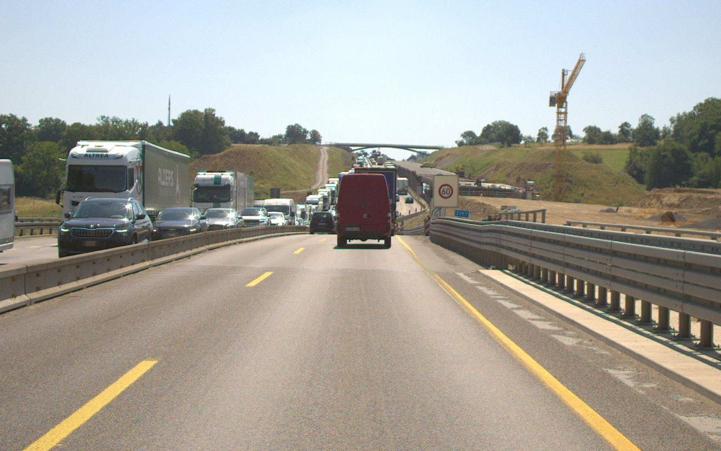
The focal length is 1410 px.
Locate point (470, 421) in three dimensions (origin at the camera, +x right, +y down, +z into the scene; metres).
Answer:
(0.78, 1.38, 10.01)

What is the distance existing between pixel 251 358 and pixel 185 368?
1066mm

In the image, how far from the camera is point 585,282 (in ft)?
76.8

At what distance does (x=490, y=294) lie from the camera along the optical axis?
23.9 metres

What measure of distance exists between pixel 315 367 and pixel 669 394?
11.3 ft

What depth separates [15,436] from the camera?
30.1 ft

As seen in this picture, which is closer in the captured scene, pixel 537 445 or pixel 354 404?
pixel 537 445

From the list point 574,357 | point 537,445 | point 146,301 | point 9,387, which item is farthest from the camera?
point 146,301

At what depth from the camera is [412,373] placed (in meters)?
12.8

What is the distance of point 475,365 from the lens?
1374cm

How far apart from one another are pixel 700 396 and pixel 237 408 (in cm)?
384

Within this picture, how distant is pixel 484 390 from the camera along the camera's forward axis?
1158 cm

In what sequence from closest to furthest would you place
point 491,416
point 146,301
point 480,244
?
point 491,416, point 146,301, point 480,244

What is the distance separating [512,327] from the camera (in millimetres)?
17665

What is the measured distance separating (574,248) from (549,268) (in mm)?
5014

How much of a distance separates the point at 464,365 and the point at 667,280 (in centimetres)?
332

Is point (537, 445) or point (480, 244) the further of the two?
point (480, 244)

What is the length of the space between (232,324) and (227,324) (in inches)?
3.6

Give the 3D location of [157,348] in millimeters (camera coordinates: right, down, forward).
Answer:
(-2161, 1297, 14982)

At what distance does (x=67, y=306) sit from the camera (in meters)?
20.3

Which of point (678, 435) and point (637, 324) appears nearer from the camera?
point (678, 435)

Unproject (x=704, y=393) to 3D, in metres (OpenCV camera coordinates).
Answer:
(2.86, 1.39, 11.67)

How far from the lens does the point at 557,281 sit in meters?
26.2
